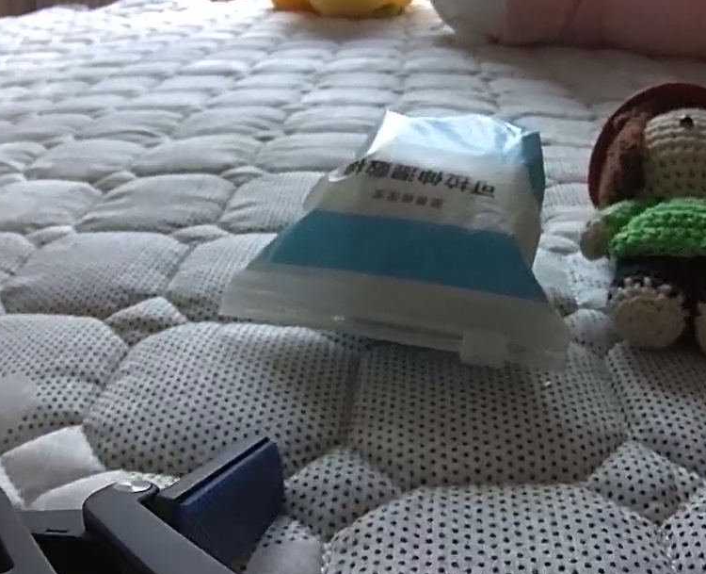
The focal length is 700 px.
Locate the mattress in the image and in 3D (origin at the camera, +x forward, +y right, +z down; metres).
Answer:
(34,180), at (0.356, -0.177, -0.055)

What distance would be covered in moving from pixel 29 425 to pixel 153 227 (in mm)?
136

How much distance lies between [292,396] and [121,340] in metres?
0.068

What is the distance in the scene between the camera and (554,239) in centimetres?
27.7

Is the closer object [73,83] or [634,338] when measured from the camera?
[634,338]

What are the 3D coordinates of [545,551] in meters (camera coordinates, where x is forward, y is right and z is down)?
(0.130, 0.037, 0.053)

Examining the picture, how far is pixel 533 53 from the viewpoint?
2.289ft

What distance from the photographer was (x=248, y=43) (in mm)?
768

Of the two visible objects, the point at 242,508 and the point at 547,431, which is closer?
the point at 242,508

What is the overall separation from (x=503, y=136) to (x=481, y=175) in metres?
0.033

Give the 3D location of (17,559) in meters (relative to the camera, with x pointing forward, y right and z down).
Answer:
(0.074, -0.042, 0.032)

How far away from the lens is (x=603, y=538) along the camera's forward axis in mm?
130

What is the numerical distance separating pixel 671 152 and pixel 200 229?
0.620ft

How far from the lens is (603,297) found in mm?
229

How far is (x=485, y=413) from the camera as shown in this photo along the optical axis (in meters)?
0.173

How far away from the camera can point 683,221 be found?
0.197m

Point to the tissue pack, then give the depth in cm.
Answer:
(410,246), 18.9 cm

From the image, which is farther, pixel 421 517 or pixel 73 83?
pixel 73 83

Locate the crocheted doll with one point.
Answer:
(688, 232)

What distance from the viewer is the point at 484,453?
16.2 centimetres
